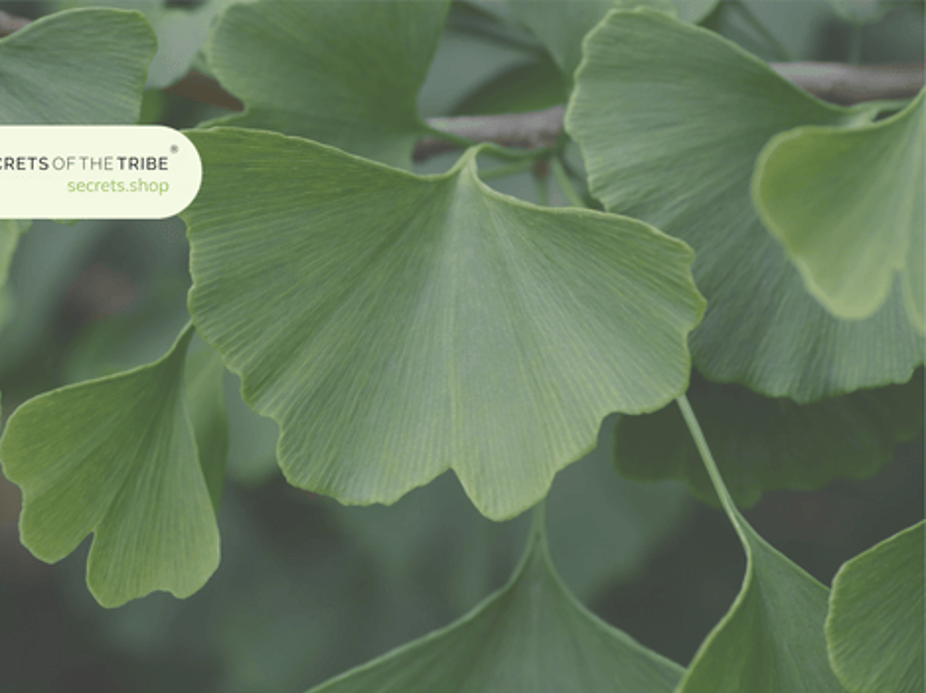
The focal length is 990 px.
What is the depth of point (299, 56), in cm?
14.9
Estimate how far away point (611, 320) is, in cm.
12.9
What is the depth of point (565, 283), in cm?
13.0
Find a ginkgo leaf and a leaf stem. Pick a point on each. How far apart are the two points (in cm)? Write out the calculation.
Ginkgo leaf: pixel (427, 318), depth ~ 13.3 cm
Leaf stem: pixel (707, 457), depth ~ 14.3 cm
Difference across the image ~ 4.5 cm
Depth difference = 14.3 - 13.3 = 1.0 cm
Straight-line distance = sqrt(difference across the image**2 + depth difference**2) = sqrt(4.5**2 + 1.0**2) = 4.6 cm
